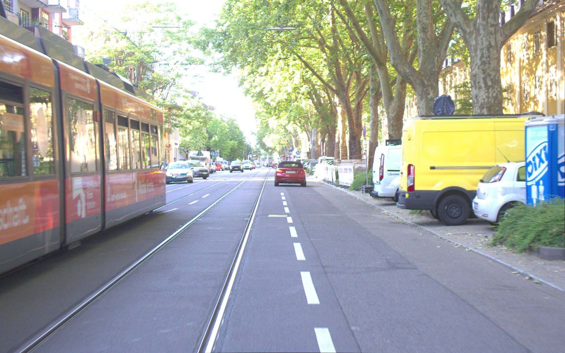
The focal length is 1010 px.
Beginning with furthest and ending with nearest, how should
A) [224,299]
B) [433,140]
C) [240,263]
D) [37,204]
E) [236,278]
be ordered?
[433,140] → [240,263] → [236,278] → [37,204] → [224,299]

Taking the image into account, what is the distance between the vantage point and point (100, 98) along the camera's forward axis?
17006 mm

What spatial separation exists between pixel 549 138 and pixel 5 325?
1230 cm

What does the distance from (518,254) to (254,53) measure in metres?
52.6

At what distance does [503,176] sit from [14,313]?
13099 mm

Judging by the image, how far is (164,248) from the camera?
58.2 ft

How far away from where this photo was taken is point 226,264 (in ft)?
48.5

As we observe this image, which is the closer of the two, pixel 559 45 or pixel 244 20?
pixel 559 45

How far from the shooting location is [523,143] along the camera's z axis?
23.0 m

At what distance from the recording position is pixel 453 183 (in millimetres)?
23105

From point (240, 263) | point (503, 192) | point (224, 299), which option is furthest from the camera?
point (503, 192)

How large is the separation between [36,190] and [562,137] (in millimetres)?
10302

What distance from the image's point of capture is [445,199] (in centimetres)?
2318

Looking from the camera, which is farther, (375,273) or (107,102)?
(107,102)

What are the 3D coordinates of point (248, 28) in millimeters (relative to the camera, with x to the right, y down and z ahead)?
(-2068, -9229, 64743)

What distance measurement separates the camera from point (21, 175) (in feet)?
38.3

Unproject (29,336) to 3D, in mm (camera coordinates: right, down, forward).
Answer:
(-2249, 1454, 9027)

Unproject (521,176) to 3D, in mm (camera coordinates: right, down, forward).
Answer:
(4927, 67, 20657)

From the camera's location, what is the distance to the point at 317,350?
826 cm

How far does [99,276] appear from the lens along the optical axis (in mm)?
13487

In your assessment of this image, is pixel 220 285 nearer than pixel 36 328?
No

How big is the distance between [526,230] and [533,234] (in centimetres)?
68

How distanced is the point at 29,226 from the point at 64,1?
5900 cm
